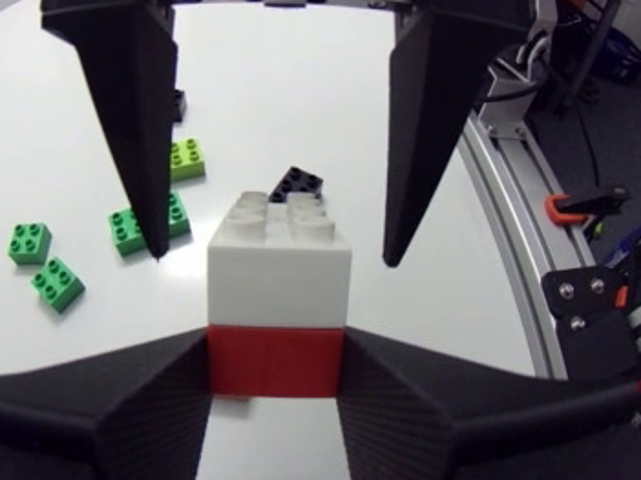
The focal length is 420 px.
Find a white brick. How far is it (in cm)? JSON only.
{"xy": [280, 252], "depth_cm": 9.1}
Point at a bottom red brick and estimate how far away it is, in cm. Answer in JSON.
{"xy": [267, 362], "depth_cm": 9.8}
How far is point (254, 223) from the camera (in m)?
0.10
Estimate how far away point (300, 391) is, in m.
0.10
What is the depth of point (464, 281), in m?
0.32
